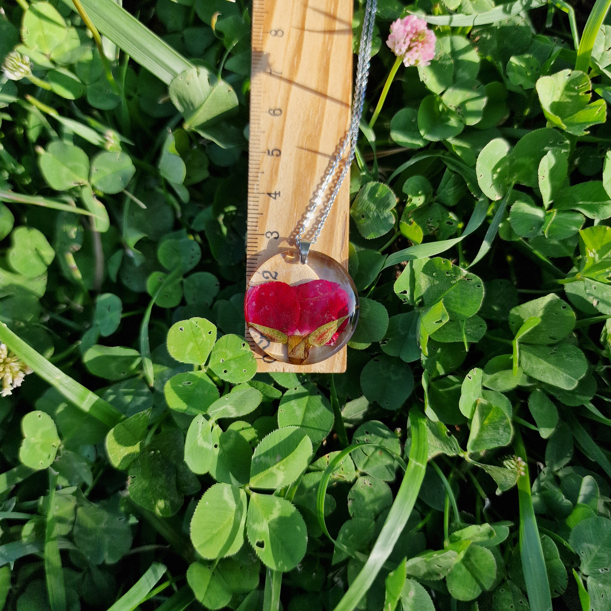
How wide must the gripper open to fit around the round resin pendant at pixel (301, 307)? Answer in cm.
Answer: The round resin pendant at pixel (301, 307): about 2.8 centimeters.
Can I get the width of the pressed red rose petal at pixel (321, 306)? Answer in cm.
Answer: Around 1.3 centimeters, I'd say.
